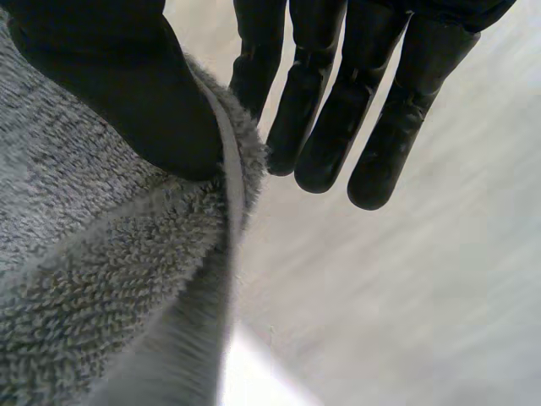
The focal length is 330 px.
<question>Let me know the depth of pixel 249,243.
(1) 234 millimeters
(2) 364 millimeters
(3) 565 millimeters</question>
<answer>(3) 565 millimeters</answer>
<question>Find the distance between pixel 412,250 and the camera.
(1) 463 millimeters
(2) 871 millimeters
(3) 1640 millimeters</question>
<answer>(1) 463 millimeters</answer>
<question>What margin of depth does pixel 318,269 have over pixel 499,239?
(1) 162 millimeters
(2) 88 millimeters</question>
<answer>(2) 88 millimeters</answer>
